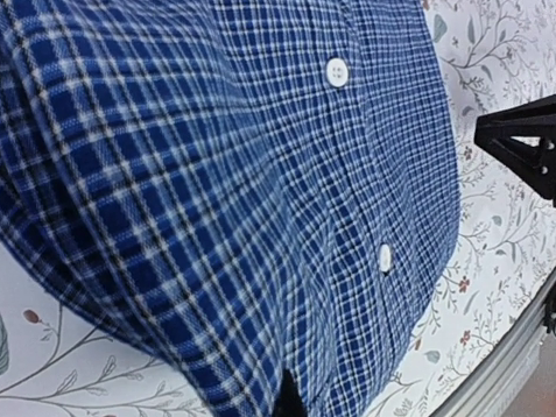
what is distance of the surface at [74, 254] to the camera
Around 7.9 centimetres.

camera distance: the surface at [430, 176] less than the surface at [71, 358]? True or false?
False.

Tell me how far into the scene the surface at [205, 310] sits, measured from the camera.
Around 7.3 centimetres.

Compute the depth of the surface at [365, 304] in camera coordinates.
Around 18.4 centimetres.

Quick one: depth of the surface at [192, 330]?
Around 6.9 centimetres.

